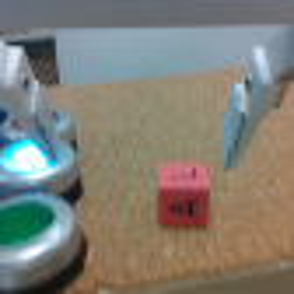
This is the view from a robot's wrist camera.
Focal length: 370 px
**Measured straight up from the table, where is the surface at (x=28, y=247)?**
3.5 cm

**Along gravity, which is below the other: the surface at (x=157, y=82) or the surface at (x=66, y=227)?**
The surface at (x=157, y=82)

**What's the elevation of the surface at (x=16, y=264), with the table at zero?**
3.1 cm

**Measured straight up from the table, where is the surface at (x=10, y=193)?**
2.8 cm

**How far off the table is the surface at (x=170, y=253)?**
0.0 cm

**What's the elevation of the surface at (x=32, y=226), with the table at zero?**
2.4 cm

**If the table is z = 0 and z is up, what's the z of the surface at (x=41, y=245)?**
3.4 cm

